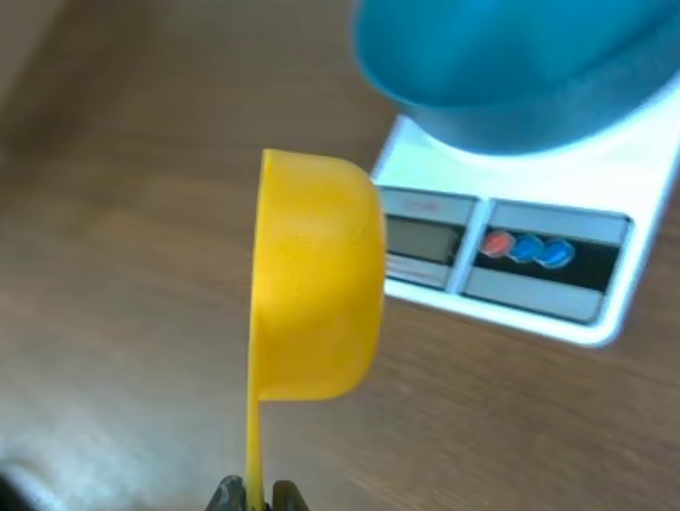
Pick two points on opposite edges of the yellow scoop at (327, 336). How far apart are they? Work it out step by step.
True size ≈ 2.7 cm
Opposite edges: (249, 332), (377, 340)
Size in the image = √((377 - 249)² + (340 - 332)²) = 128 px
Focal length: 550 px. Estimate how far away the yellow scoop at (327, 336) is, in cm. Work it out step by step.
Distance from the camera = focal length · true size / size in the image = 550 · 2.7 / 128 = 11.6 cm
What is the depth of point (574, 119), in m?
0.230
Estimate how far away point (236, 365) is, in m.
0.376
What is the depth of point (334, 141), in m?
0.413
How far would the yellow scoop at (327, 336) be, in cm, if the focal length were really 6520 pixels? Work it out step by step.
Distance from the camera = focal length · true size / size in the image = 6520 · 2.7 / 128 = 137.5 cm
